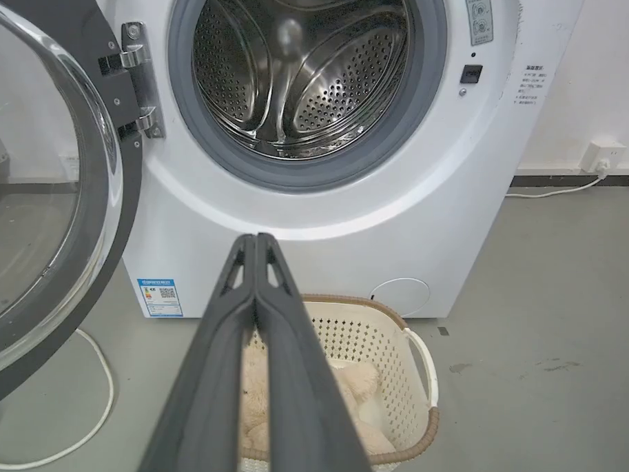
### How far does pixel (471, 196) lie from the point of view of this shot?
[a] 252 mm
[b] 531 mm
b

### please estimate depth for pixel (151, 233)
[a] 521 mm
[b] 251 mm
a

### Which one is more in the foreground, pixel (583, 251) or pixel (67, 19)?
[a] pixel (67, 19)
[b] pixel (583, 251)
a

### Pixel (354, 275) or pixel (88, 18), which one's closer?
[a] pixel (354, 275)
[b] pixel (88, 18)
b

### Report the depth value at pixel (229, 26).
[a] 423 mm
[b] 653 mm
b

